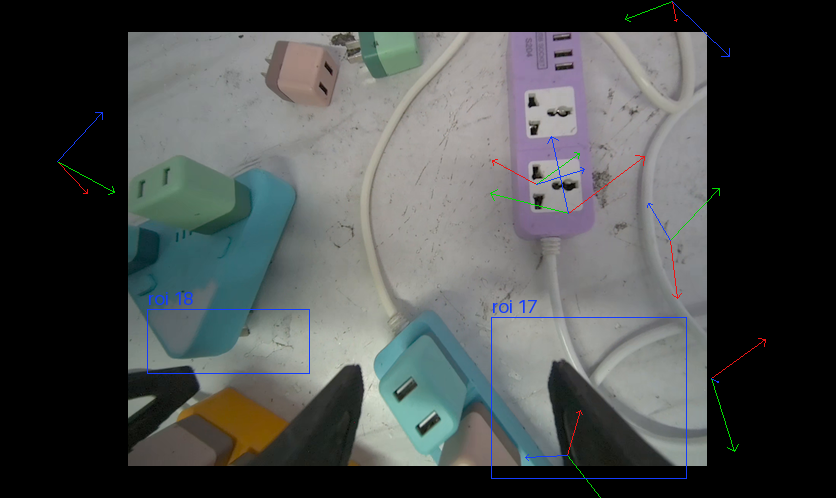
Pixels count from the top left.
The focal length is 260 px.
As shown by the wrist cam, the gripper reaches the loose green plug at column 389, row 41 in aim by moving up.
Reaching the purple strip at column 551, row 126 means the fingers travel 7.1 centimetres right, 6.6 centimetres up and 12.8 centimetres forward.
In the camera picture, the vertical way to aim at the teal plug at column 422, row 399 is down.
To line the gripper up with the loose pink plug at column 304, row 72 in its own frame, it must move 10.0 centimetres up.
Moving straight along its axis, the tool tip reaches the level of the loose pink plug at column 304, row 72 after 18.7 centimetres.
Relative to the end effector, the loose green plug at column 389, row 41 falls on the left.
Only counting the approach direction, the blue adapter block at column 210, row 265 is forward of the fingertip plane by 9.6 centimetres.
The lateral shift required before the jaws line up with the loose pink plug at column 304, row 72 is 12.1 centimetres left.
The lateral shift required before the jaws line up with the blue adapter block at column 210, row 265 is 17.4 centimetres left.
